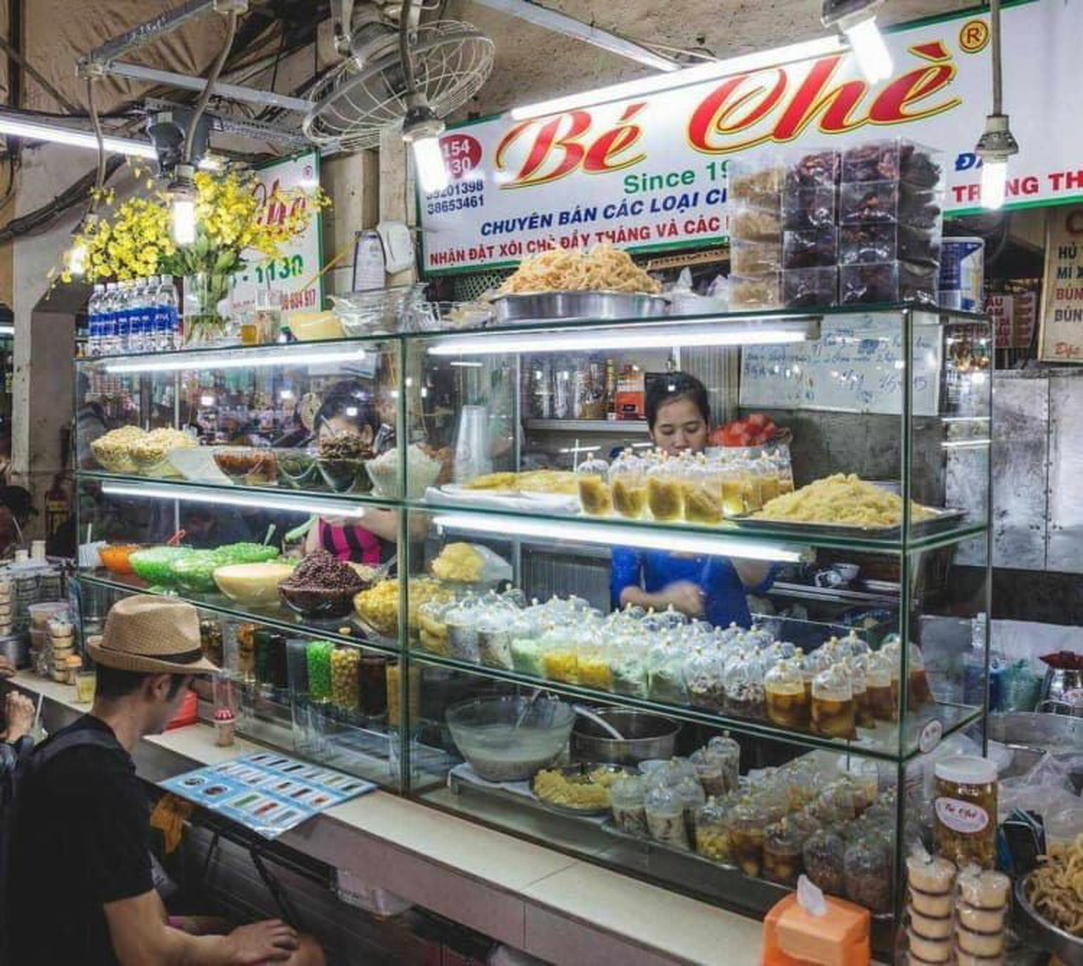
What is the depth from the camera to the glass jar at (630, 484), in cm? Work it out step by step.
Opposite edges: (625, 450), (629, 517)
True size across the view ≈ 17.5 cm
Size in pixels = √((629 - 625)² + (517 - 450)²) = 67 px
Focal length ≈ 1020 px
Distance = focal length · true size / size in pixels = 1020 · 17.5 / 67 = 266.4 cm
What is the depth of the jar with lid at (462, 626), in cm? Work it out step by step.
Opposite edges: (467, 597), (468, 662)
True size across the view ≈ 19.0 cm
Size in pixels = √((468 - 467)² + (662 - 597)²) = 65 px
Distance = focal length · true size / size in pixels = 1020 · 19.0 / 65 = 298.2 cm
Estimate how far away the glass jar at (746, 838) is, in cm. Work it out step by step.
Opposite edges: (750, 802), (746, 874)
True size across the view ≈ 16.6 cm
Size in pixels = √((750 - 746)² + (874 - 802)²) = 72 px
Distance = focal length · true size / size in pixels = 1020 · 16.6 / 72 = 235.2 cm
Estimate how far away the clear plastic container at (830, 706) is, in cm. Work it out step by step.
Opposite edges: (832, 664), (837, 738)
True size across the view ≈ 16.2 cm
Size in pixels = √((837 - 832)² + (738 - 664)²) = 74 px
Distance = focal length · true size / size in pixels = 1020 · 16.2 / 74 = 223.3 cm
